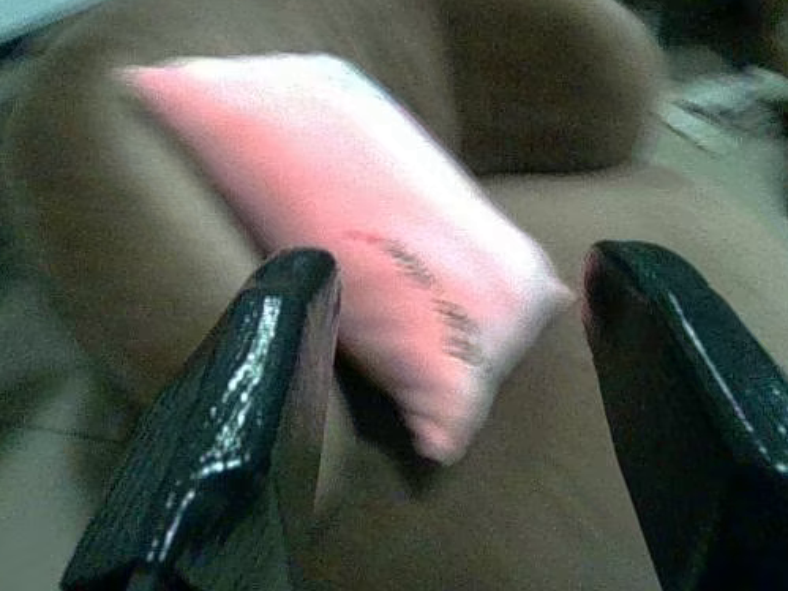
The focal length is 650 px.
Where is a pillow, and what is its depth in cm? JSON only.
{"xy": [343, 214], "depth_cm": 50.2}
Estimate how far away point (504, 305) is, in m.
0.530
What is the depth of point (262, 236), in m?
0.484
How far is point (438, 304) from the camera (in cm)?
49.0
